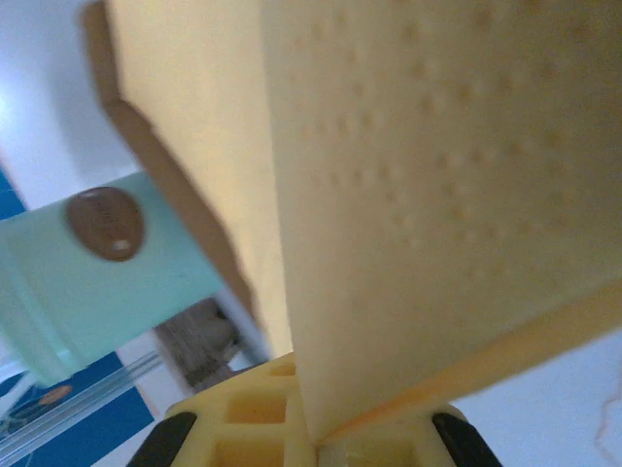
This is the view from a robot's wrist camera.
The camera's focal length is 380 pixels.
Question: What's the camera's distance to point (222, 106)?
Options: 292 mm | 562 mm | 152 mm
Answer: 152 mm

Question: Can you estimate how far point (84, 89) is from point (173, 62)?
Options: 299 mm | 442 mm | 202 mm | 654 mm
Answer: 299 mm

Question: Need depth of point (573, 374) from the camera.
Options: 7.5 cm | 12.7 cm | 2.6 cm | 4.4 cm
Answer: 12.7 cm

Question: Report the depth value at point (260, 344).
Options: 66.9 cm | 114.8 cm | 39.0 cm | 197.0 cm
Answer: 39.0 cm

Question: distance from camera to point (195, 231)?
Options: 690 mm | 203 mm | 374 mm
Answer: 203 mm

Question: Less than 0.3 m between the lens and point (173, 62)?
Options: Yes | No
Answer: Yes

